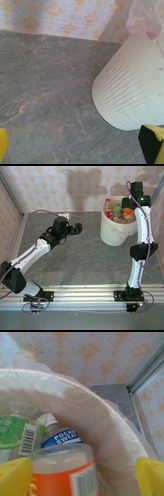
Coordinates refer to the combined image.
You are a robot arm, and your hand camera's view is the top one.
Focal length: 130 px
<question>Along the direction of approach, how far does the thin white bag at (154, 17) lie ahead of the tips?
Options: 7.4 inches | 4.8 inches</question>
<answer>7.4 inches</answer>
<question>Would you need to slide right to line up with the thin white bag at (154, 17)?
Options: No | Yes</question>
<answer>Yes</answer>
